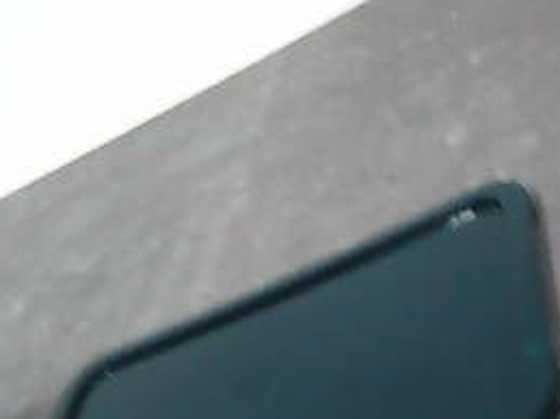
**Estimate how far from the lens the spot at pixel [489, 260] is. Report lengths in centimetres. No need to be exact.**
About 40 centimetres.

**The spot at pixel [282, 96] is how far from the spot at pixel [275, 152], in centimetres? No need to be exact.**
Best guess: 9 centimetres.

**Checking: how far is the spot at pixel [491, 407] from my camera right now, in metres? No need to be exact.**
About 0.33 metres from the camera.

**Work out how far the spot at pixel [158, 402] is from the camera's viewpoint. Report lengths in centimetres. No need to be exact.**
It's about 46 centimetres away.

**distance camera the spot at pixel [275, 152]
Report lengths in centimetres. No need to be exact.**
About 64 centimetres.

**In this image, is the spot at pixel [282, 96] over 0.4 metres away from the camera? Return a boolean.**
true

